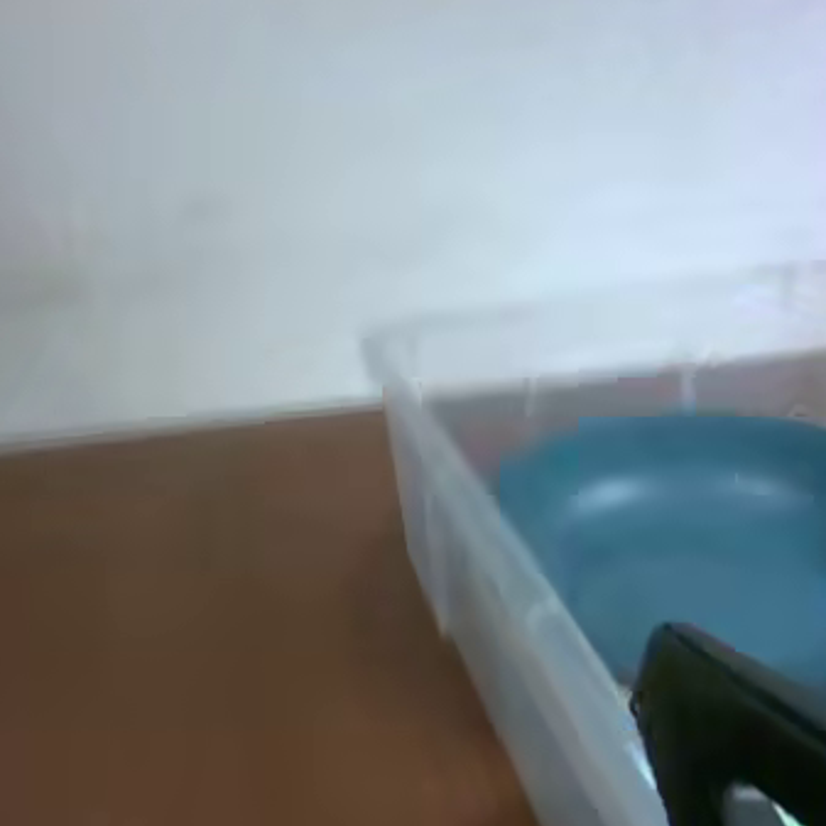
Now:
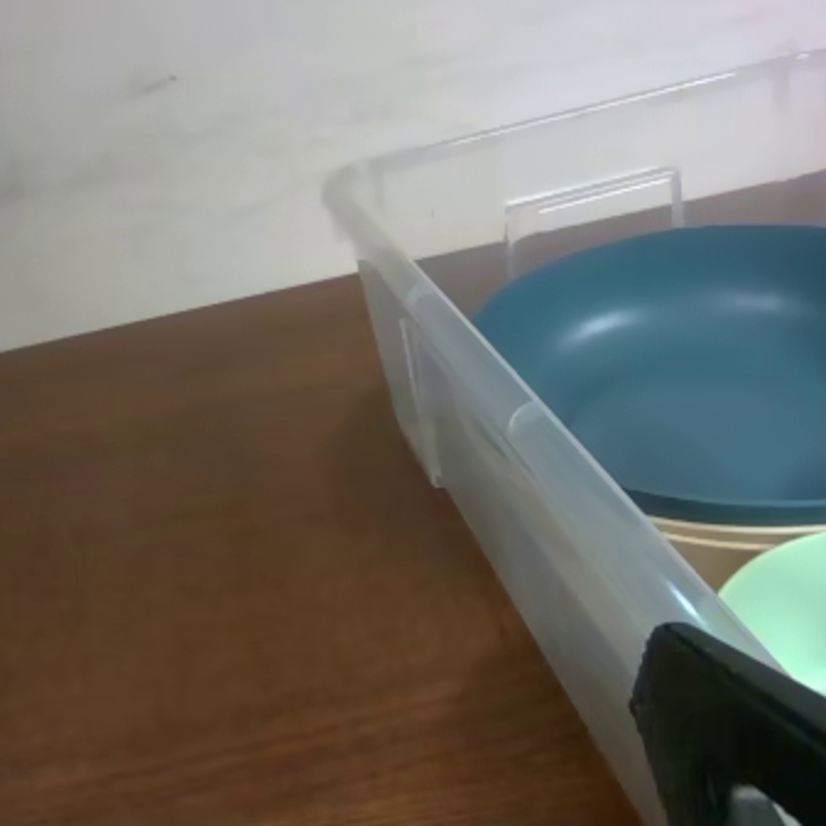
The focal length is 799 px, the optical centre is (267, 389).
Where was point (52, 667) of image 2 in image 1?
[62, 777]
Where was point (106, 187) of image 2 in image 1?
[152, 300]
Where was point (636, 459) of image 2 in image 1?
[635, 631]
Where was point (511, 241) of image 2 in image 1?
[530, 395]
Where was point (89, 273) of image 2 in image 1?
[126, 376]
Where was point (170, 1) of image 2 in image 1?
[232, 142]
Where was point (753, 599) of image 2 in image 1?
hidden
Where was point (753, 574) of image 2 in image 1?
hidden
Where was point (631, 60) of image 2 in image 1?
[652, 234]
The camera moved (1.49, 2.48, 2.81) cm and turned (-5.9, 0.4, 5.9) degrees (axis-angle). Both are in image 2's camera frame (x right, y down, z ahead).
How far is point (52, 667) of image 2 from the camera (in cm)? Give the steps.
Match in image 1: (62, 777)
Lens distortion: small
Without the rotation = (62, 777) rotated by (5.9, -0.4, -5.9) degrees = (100, 699)
Shift in x = 100 - 52 = 48 px
Pixels from centre = 100 - 267 = -167 px
Depth = (focal length * move right - pixels from centre * move ahead) / shift = (799 * 1.49 - (-167) * 2.81) / 48 = (1190.51 - (-469.27)) / 48 = 1659.78 / 48 = 34.6 cm
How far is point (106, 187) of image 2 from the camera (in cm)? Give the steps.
Match in image 1: (152, 300)
Lens distortion: small
Without the rotation = (152, 300) rotated by (5.9, -0.4, -5.9) degrees = (131, 228)
Shift in y = 228 - 187 = 41 px
Pixels from centre = 228 - 389 = -161 px
Depth = (focal length * move down - pixels from centre * move ahead) / shift = (799 * 2.48 - (-161) * 2.81) / 41 = (1981.52 - (-452.41)) / 41 = 2433.93 / 41 = 59.4 cm
